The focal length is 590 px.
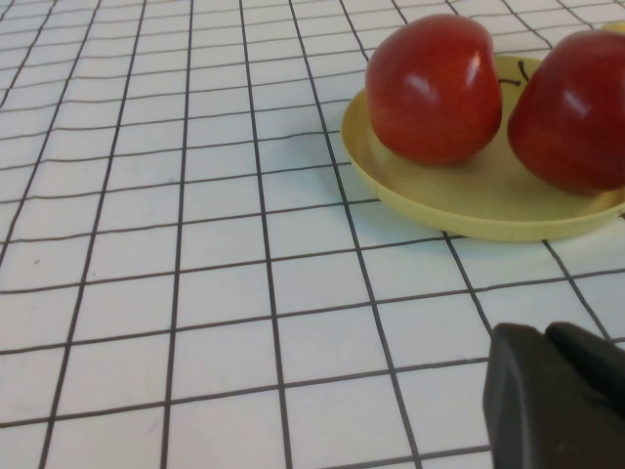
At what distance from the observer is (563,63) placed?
29.3 centimetres

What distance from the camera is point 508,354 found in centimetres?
9.8

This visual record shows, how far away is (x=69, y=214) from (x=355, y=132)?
0.590 ft

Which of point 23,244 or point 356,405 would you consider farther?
point 23,244

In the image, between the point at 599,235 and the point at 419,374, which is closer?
the point at 419,374

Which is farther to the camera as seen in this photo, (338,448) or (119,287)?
(119,287)

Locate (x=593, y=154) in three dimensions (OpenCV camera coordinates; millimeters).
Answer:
(140, -43, 293)

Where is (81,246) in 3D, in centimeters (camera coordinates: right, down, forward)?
(-12.6, 0.2, 32.8)

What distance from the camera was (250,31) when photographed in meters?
0.530

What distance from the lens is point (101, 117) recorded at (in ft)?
1.420

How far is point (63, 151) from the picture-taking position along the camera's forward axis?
1.318 ft

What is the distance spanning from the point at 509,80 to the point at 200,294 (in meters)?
0.261

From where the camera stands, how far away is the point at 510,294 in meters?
0.281

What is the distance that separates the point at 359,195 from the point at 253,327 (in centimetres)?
11.0

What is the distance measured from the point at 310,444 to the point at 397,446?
3.4 centimetres

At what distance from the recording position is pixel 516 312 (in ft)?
0.896

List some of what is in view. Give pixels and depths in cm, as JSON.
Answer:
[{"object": "apples", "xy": [434, 88], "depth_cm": 30.8}]

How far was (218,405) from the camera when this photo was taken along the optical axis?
0.812 ft
